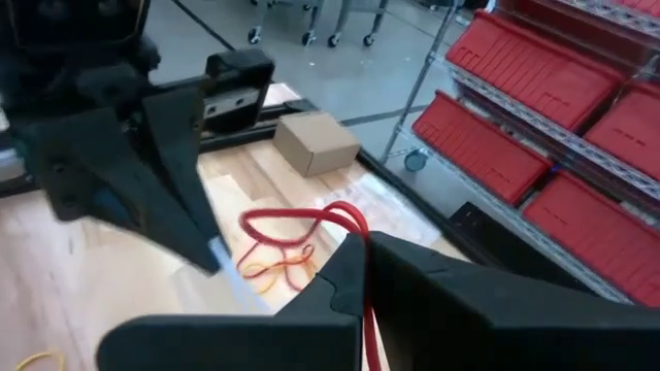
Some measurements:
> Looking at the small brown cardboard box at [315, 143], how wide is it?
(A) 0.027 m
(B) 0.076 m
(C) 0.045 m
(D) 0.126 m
D
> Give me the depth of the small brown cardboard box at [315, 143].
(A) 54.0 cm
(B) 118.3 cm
A
